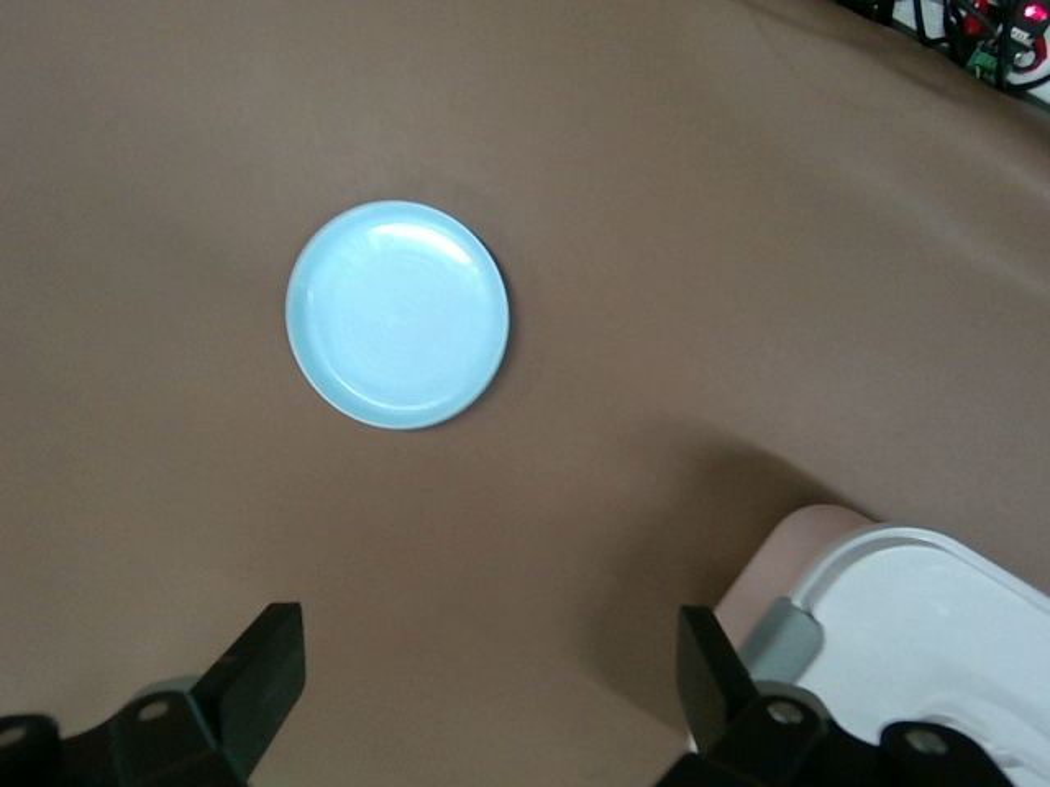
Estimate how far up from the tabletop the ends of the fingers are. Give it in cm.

About 38.2 cm

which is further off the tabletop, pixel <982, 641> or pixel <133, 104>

Pixel <982, 641>

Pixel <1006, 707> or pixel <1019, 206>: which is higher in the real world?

Pixel <1006, 707>

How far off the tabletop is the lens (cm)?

About 53.6 cm

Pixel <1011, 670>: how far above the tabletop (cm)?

About 15.2 cm

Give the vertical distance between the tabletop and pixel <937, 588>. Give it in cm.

About 15.4 cm

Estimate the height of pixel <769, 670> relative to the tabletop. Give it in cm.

About 15.8 cm

